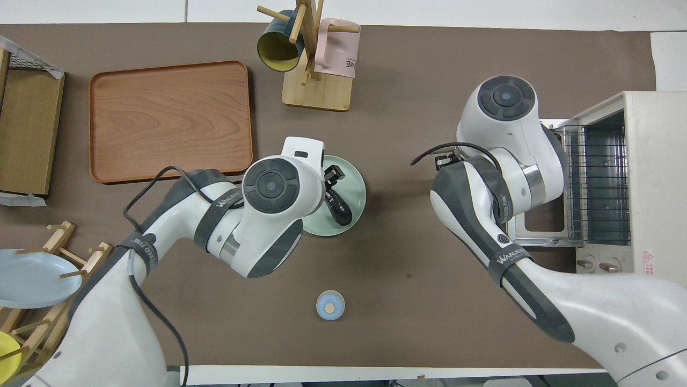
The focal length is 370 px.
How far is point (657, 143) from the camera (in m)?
0.661
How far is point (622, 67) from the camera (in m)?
0.882
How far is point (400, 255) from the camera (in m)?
0.841
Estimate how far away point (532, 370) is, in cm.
81.8
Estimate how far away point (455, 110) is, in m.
0.876
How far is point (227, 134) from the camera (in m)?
0.853
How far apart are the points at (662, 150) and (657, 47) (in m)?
0.404
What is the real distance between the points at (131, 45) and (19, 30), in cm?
27.3
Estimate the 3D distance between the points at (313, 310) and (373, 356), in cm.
16.6
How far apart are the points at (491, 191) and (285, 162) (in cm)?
26.8
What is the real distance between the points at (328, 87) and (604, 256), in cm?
67.9
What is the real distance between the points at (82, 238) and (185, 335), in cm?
32.4
